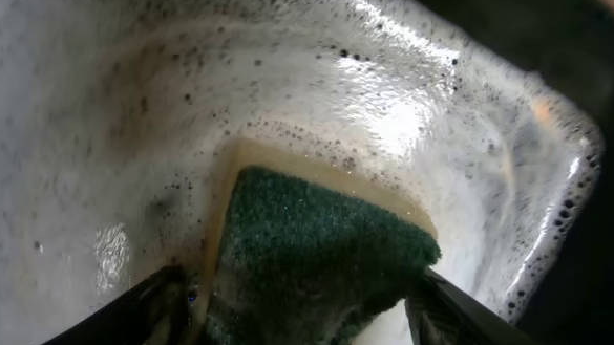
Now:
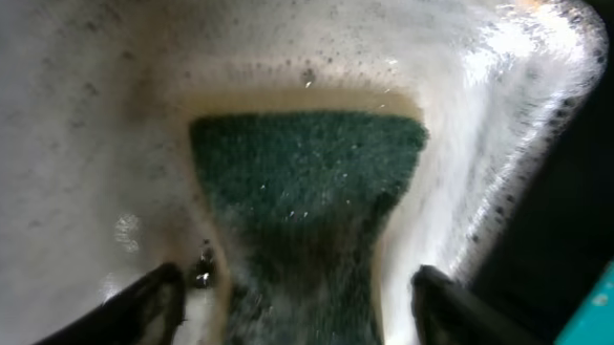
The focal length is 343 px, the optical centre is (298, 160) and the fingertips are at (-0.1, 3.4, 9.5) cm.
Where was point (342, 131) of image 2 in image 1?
[374, 225]
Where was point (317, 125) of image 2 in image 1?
[355, 212]
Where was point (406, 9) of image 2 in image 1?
[438, 122]
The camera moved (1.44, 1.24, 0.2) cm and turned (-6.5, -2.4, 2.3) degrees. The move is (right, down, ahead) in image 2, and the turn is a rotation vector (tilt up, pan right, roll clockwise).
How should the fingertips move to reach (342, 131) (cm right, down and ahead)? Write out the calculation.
Same point in image 1: (374, 225)
Lens distortion: small
Without the rotation = (374, 225) rotated by (6.5, 2.4, -2.3) degrees = (390, 182)
Shift in y = 182 - 131 = 51 px
Pixels from centre = 182 - 160 = 22 px
Depth = (focal length × move down - pixels from centre × move ahead) / shift = (343 × 1.24 - 22 × 0.2) / 51 = (425.32 - 4.4) / 51 = 420.92 / 51 = 8.3 cm
Right of the camera = (x - centre x) × depth / focal length = (342 - 298) × 8.3 / 343 = 1.1 cm
Down from the camera = (y - centre y) × depth / focal length = (131 - 160) × 8.3 / 343 = -0.7 cm
Offset = (right, down, depth) - fingertips = (1.1, -0.7, 8.3) - (-0.1, 3.4, 9.5) = (1.2, -4.1, -1.2) cm
If I closed now, would that point be between the fingertips? no
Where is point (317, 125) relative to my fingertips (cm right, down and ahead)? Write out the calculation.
Same point in image 1: (355, 212)
Lens distortion: small
Without the rotation = (355, 212) rotated by (6.5, 2.4, -2.3) degrees = (370, 170)
Shift in x = 370 - 317 = 53 px
Pixels from centre = 370 - 298 = 72 px
Depth = (focal length × move right - pixels from centre × move ahead) / shift = (343 × 1.44 - 72 × 0.2) / 53 = (493.92 - 14.4) / 53 = 479.52 / 53 = 9.0 cm
Right of the camera = (x - centre x) × depth / focal length = (317 - 298) × 9.0 / 343 = 0.5 cm
Down from the camera = (y - centre y) × depth / focal length = (125 - 160) × 9.0 / 343 = -0.9 cm
Offset = (right, down, depth) - fingertips = (0.5, -0.9, 9.0) - (-0.1, 3.4, 9.5) = (0.6, -4.3, -0.5) cm
If I closed now, would that point be between the fingertips? no
